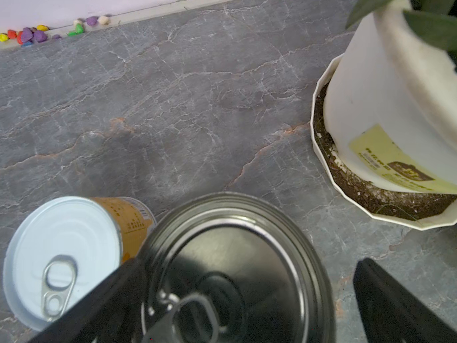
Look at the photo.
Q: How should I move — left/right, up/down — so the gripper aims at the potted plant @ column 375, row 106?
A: Right: 2.7 in, up: 2.0 in.
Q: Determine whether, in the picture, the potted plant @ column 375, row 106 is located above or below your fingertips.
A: Above.
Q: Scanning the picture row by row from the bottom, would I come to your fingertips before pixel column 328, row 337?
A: No.
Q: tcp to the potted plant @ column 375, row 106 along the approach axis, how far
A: 2.2 in.
